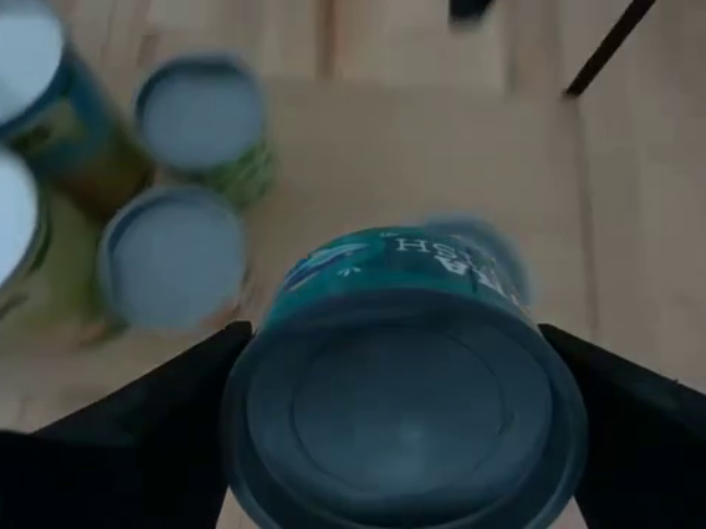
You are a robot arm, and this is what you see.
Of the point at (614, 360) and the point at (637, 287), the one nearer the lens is the point at (614, 360).
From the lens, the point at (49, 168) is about 8 inches away.
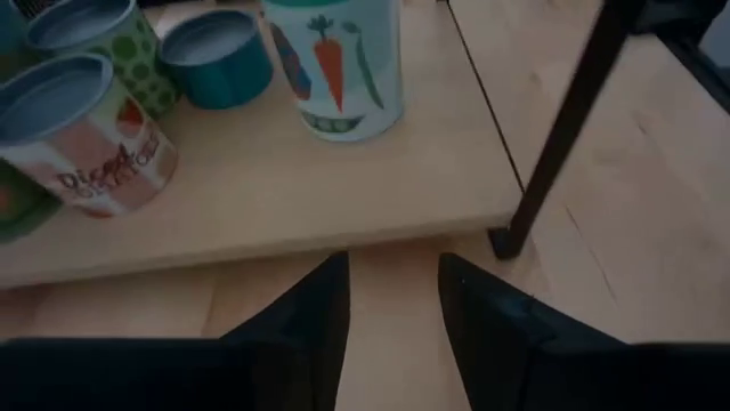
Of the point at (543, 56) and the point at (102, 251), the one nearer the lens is the point at (102, 251).
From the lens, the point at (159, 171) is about 8 inches away.
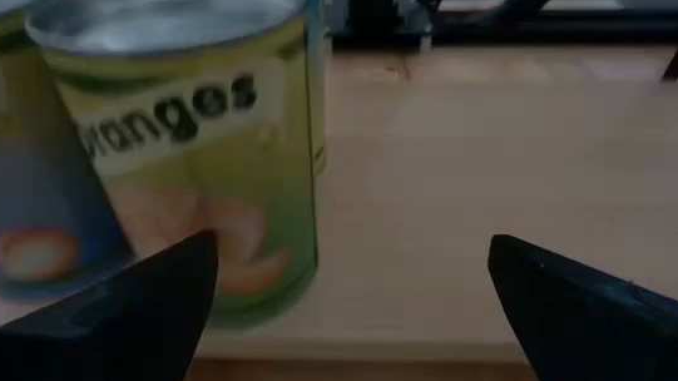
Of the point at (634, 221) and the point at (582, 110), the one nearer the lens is the point at (634, 221).
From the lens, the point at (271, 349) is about 6 inches away.
